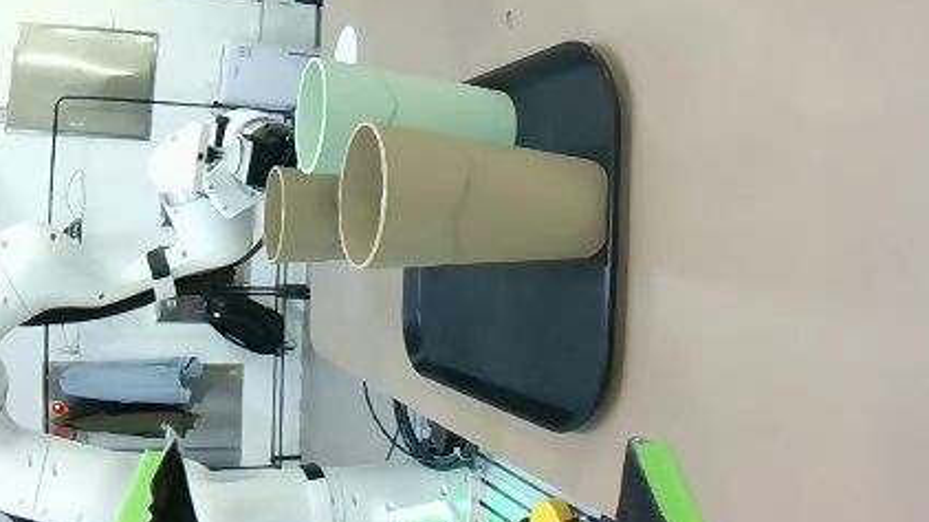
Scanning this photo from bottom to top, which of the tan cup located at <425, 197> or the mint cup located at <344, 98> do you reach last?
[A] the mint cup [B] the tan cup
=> A
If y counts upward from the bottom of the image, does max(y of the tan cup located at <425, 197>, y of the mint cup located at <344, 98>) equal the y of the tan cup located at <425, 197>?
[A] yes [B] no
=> B
